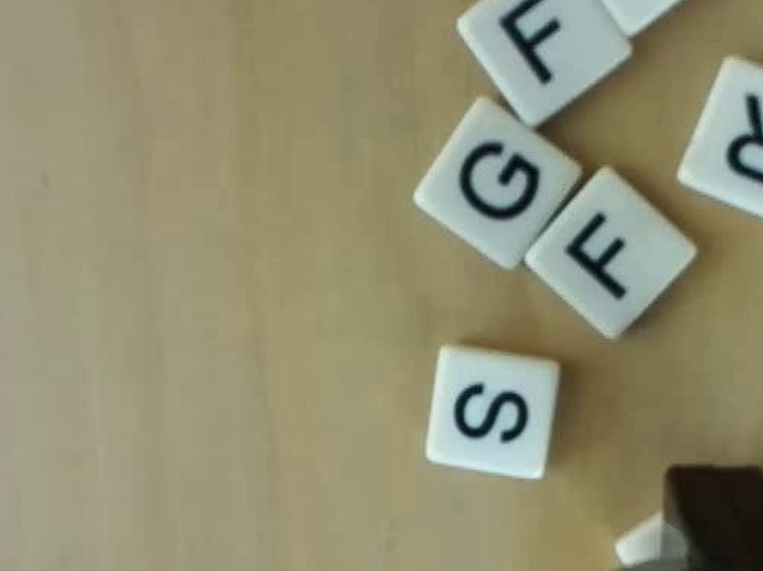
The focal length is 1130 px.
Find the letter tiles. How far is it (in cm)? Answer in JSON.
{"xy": [611, 250], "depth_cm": 16.6}
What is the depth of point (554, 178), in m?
0.165
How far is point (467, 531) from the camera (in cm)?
18.1
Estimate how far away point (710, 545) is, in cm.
14.1
